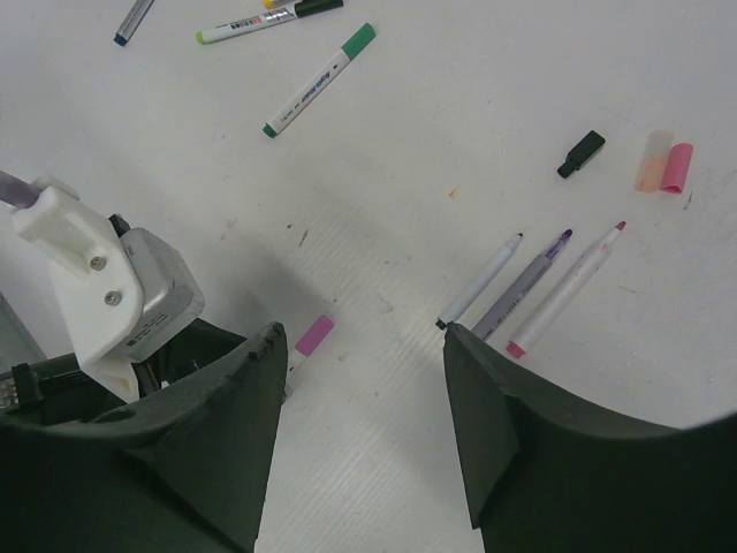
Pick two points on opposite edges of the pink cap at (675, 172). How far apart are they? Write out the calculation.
True size: about 3.3 cm
Edge pixels: (670, 193), (683, 143)
Size in pixels = sqrt((683 - 670)^2 + (193 - 143)^2) = 52 px
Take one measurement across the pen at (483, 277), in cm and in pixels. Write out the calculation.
True size: about 8.6 cm
Edge pixels: (439, 328), (522, 234)
Size in pixels = sqrt((522 - 439)^2 + (328 - 234)^2) = 125 px
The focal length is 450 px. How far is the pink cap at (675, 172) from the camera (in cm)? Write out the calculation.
Distance from the camera = focal length * true size / size in pixels = 450 * 3.3 / 52 = 28.6 cm
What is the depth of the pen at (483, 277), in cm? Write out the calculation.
Distance from the camera = focal length * true size / size in pixels = 450 * 8.6 / 125 = 31.0 cm
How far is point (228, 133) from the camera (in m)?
0.391
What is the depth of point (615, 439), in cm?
4.7
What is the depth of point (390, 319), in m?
0.321
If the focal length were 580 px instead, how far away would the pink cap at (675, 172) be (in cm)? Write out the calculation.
Distance from the camera = focal length * true size / size in pixels = 580 * 3.3 / 52 = 36.8 cm
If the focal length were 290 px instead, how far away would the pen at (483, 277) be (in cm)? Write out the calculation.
Distance from the camera = focal length * true size / size in pixels = 290 * 8.6 / 125 = 20.0 cm
